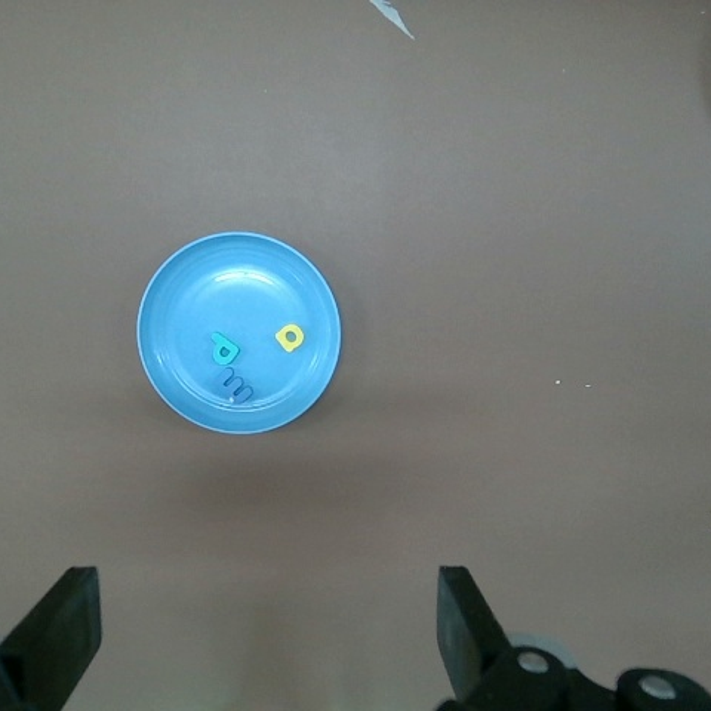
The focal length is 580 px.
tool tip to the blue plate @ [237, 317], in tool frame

Left: 0.059 m, up: 0.070 m, forward: 0.414 m.

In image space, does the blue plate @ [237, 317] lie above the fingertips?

Yes.

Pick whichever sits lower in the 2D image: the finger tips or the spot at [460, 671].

The spot at [460, 671].

